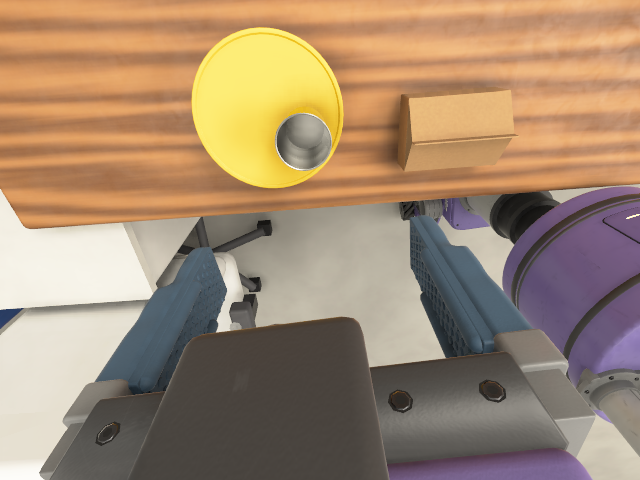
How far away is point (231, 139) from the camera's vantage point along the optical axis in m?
0.448

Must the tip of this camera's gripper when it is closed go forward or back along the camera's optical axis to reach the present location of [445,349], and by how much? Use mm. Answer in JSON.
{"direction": "back", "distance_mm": 47}

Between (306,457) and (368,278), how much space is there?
1723 mm

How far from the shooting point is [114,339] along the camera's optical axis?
0.730 m

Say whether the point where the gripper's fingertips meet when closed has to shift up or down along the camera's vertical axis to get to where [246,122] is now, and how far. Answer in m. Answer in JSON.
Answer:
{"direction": "up", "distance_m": 0.169}

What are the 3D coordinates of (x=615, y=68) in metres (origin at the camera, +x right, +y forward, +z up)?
(0.488, 0.527, 0.283)

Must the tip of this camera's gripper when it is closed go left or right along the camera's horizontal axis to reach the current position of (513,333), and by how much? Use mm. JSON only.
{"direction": "right", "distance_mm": 53}

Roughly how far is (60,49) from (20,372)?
2.099ft

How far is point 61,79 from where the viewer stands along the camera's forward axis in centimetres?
52.0

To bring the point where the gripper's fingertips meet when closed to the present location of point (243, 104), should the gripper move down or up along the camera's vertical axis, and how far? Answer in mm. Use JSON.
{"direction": "up", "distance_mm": 189}

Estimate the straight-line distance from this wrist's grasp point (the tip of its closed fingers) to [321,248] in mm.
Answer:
1468

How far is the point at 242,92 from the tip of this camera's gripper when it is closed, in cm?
34.3

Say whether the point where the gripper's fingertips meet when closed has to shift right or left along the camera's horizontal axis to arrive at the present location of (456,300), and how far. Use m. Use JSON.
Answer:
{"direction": "right", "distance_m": 0.046}

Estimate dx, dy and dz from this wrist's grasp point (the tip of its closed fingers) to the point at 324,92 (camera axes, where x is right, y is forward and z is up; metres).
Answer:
(0.009, 0.262, 0.202)

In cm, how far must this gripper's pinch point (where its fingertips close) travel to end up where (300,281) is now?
159.1

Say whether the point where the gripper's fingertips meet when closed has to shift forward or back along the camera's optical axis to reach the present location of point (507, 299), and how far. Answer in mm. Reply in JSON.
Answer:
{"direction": "back", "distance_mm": 64}

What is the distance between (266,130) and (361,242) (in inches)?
47.82

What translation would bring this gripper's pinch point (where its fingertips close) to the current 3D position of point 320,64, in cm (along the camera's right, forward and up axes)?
(0.4, 24.5, 23.0)

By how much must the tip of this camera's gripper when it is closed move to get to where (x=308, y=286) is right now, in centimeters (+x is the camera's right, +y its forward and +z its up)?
(-6.0, 159.1, -24.7)

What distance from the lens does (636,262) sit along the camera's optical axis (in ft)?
1.486
